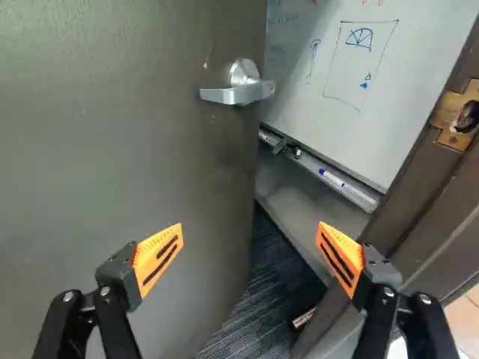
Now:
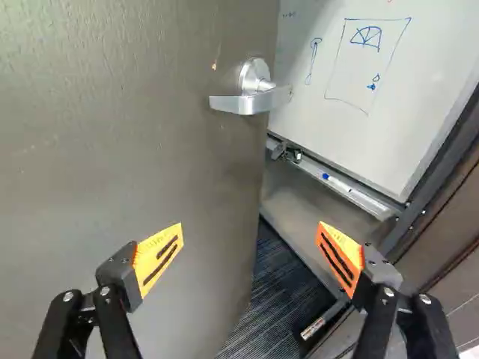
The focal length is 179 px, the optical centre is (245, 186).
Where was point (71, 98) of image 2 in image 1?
[93, 87]
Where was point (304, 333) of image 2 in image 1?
[296, 321]
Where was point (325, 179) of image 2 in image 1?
[321, 174]
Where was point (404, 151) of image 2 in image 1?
[392, 147]
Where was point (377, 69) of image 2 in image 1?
[369, 68]
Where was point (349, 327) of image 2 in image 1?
[329, 309]
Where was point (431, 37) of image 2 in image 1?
[417, 37]
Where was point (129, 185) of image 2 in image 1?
[134, 157]
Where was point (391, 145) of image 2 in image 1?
[381, 141]
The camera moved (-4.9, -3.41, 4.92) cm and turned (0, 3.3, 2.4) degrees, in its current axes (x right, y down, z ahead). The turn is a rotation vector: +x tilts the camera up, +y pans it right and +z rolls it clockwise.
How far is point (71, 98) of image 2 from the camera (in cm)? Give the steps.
Same point in image 1: (93, 87)
Lens distortion: small
Corrected for the turn = (93, 87) rotated by (0, -3.3, -2.4) degrees = (70, 89)
Disparity in y = 89 - 98 = -9 px, too small to triangulate
Estimated depth: about 14.2 cm
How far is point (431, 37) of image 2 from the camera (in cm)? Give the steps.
Same point in image 1: (417, 37)
Lens distortion: too large to triangulate
Estimated depth: about 37.3 cm
